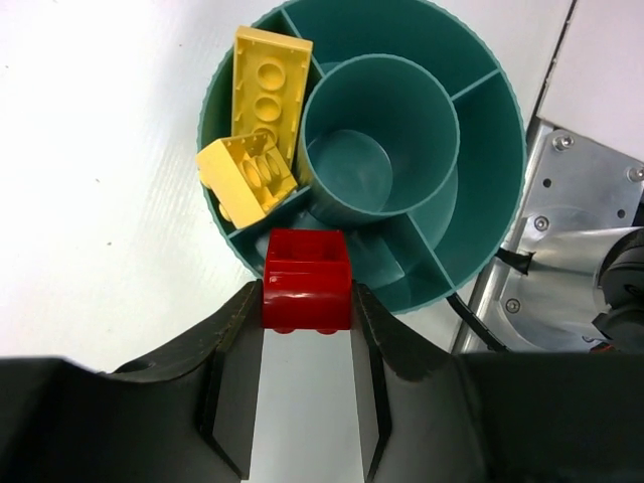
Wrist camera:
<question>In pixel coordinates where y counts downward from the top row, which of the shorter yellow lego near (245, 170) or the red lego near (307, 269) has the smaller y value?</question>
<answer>the shorter yellow lego</answer>
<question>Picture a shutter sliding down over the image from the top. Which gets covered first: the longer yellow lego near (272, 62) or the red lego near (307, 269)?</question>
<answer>the longer yellow lego</answer>
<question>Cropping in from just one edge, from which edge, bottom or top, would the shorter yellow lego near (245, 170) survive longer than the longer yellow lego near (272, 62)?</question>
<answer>top</answer>
